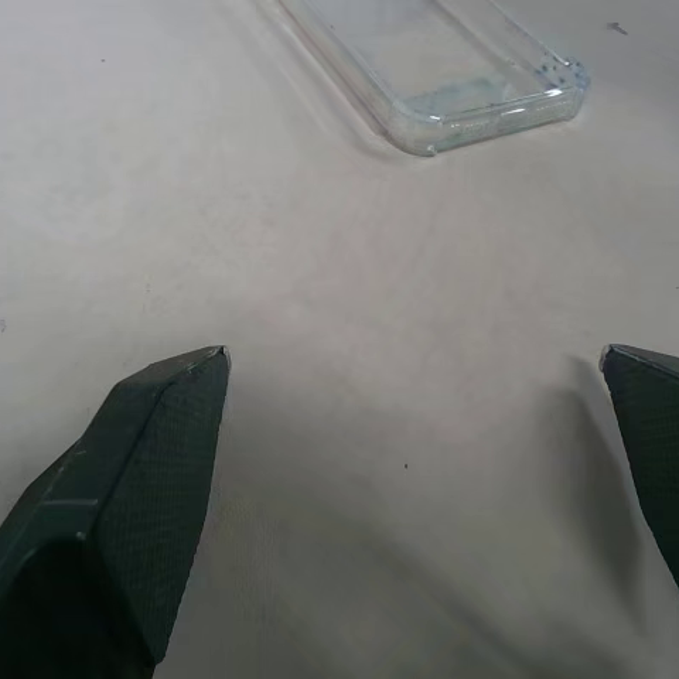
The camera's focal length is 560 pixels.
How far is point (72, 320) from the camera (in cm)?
11.1
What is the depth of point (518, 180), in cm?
14.2
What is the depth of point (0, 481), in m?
0.092
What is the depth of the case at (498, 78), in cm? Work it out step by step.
Physical size ≈ 7.3 cm
Edge pixels: (340, 78), (587, 78)
Size in pixels = 587 - 340 = 247 px
Distance from the camera = focal length · physical size / size in pixels = 560 · 7.3 / 247 = 16.6 cm
